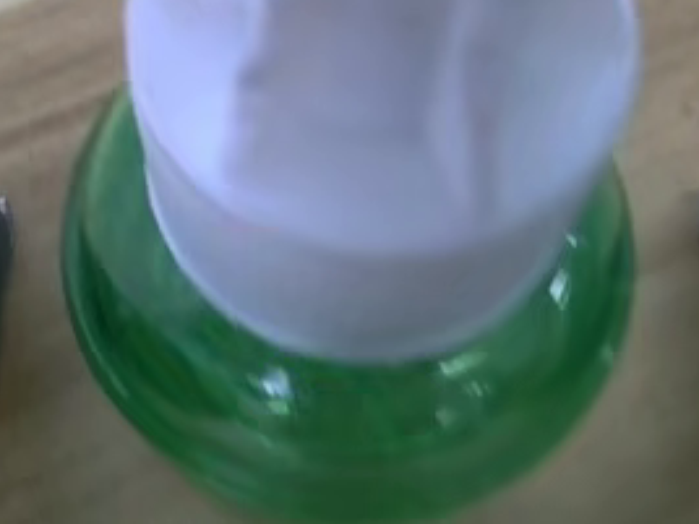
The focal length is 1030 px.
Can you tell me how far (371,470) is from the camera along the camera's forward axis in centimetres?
8.2

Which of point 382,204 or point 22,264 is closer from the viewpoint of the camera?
point 382,204

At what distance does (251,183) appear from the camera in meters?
0.060

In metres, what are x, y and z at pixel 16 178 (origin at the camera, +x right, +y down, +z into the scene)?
(-0.035, -0.009, 0.107)

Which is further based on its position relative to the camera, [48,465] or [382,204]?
[48,465]

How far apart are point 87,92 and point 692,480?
72 millimetres

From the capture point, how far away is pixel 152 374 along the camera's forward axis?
82 millimetres

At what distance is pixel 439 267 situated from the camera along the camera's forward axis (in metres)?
0.063

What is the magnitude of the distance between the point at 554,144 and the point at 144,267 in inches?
1.27

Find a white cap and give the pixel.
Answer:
[374, 37]

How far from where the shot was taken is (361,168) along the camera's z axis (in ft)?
0.195

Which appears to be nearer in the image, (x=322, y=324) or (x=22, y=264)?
(x=322, y=324)

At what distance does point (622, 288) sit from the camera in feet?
0.301

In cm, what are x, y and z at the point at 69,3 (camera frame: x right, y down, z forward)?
(-3.3, -3.0, 11.6)

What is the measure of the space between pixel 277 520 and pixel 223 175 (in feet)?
0.118

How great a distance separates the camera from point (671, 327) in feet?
0.337

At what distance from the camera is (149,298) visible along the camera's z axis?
0.260 ft
